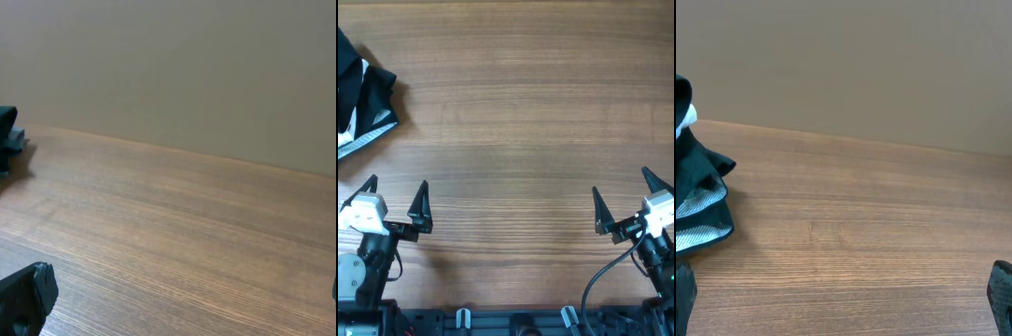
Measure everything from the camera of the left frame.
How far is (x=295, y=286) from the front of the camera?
32.2cm

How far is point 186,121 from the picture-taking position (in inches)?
25.47

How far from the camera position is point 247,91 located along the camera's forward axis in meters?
0.563

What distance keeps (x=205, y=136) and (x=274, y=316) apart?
0.413 metres

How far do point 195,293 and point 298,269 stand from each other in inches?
5.06

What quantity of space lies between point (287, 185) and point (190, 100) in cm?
25.7

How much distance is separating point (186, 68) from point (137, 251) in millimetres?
380

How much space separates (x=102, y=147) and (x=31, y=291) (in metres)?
0.622

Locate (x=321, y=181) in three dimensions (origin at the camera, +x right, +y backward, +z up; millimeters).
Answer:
(284, -535, -25)

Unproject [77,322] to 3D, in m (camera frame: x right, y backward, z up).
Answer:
(-0.084, -0.293, -0.146)

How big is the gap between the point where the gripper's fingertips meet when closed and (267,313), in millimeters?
244

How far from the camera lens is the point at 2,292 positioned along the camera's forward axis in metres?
0.074

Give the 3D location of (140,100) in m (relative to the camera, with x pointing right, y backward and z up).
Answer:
(-0.059, -0.675, 0.149)

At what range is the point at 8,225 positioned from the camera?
434 mm

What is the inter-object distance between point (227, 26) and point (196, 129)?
0.684 ft

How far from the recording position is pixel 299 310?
0.293 metres

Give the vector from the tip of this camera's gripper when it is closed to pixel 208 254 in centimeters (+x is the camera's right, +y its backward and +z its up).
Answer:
(4.2, -27.8, -7.2)

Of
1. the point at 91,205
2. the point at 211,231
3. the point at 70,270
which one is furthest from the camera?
the point at 91,205

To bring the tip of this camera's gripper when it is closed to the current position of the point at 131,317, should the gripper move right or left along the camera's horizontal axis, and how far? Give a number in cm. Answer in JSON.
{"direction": "left", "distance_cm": 4.2}

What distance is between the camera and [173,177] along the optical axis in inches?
21.98

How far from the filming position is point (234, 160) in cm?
62.0

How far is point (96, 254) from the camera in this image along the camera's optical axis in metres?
0.378

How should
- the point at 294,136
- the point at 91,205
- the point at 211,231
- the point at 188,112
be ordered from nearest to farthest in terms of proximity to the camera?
the point at 211,231 < the point at 91,205 < the point at 294,136 < the point at 188,112

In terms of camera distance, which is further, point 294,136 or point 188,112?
point 188,112

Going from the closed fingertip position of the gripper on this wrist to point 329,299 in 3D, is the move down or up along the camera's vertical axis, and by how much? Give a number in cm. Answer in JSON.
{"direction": "down", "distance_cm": 10.5}

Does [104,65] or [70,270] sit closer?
[70,270]

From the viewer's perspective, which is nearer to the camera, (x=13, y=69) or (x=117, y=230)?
(x=117, y=230)
